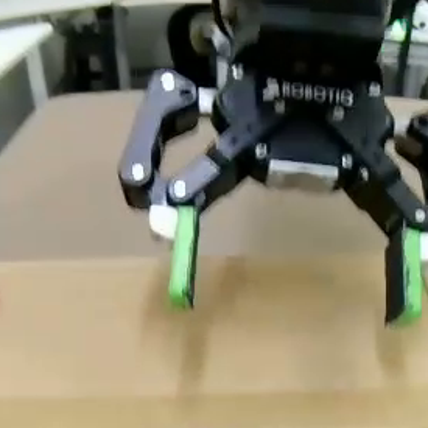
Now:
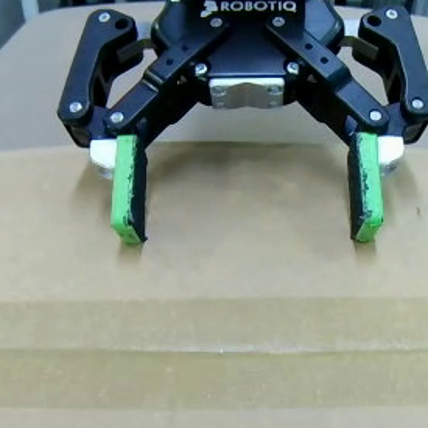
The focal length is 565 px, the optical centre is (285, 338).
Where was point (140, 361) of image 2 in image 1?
out of view
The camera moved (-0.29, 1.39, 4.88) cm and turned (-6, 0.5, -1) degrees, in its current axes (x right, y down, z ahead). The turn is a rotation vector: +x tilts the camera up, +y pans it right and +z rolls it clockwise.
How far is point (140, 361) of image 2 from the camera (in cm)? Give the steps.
Same point in image 1: out of view, so can't triangulate
Estimated depth ≈ 18.3 cm
